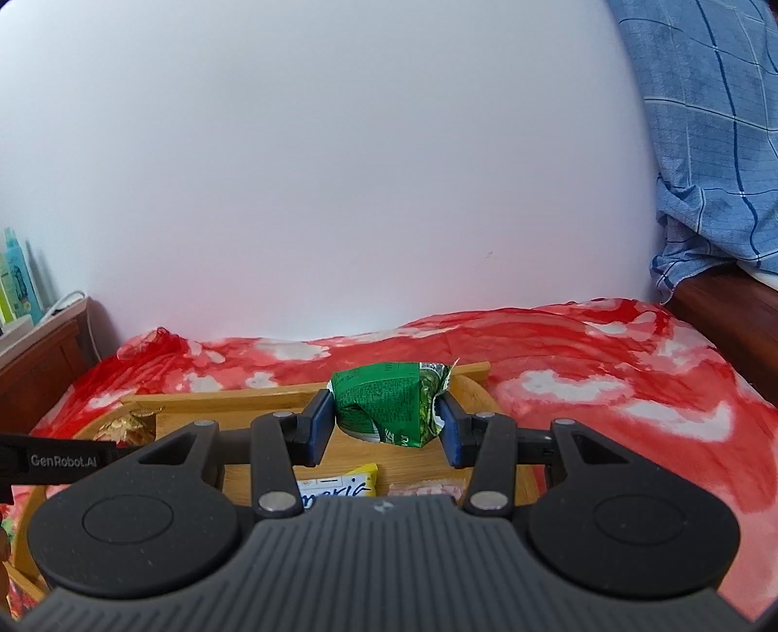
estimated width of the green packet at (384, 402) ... 39 mm.
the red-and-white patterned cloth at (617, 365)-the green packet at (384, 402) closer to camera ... The green packet.
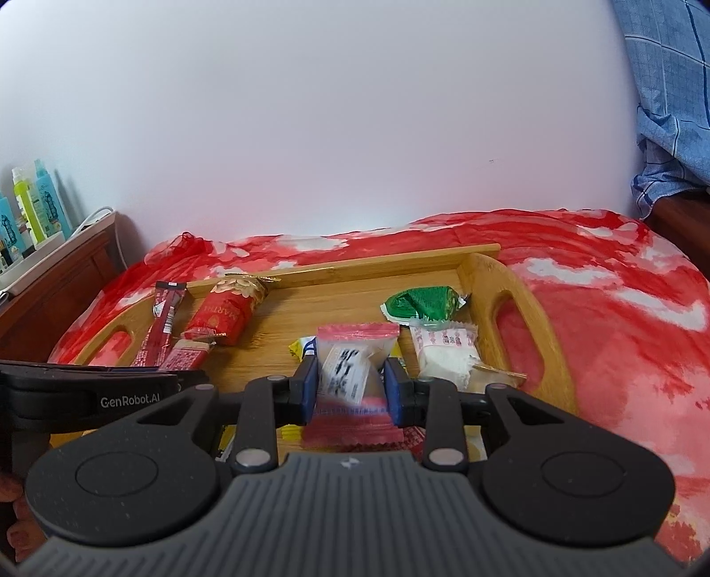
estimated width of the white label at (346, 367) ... 19 mm.
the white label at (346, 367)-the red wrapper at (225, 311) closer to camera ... The white label.
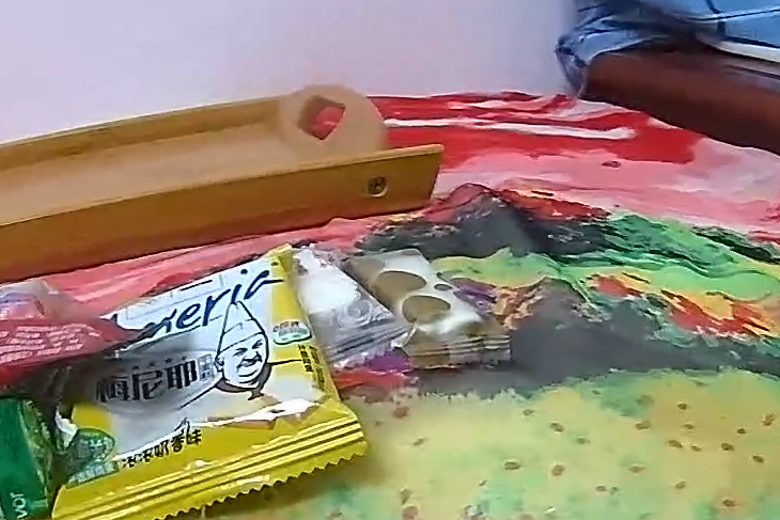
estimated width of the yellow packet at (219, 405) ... 66 mm.
